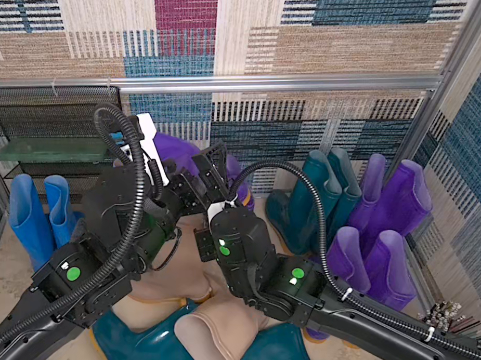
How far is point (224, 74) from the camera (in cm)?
96.5
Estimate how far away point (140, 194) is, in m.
0.33
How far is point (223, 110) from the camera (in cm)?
105.3
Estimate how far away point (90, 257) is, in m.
0.44
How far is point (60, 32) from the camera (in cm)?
87.1
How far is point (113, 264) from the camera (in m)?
0.35
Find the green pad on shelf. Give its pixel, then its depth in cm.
(15, 149), 99.7 cm
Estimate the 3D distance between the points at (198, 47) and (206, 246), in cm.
52.7
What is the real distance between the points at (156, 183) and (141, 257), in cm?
11.2
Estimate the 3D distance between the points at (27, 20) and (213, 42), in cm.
40.7
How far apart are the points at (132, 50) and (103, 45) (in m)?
0.07
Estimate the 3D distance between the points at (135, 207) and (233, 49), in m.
0.72
